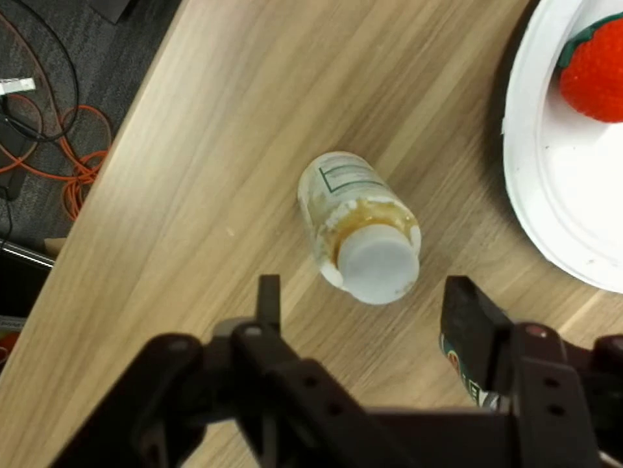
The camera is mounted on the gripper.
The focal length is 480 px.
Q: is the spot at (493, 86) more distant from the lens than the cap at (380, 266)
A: Yes.
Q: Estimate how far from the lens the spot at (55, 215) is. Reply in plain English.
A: 132.7 centimetres.
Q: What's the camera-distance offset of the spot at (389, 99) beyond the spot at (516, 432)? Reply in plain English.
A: My estimate is 15.0 centimetres.
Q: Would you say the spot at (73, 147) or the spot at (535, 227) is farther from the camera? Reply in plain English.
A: My answer is the spot at (73, 147).
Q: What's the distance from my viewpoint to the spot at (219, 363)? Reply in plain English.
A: 11.6 centimetres, roughly.
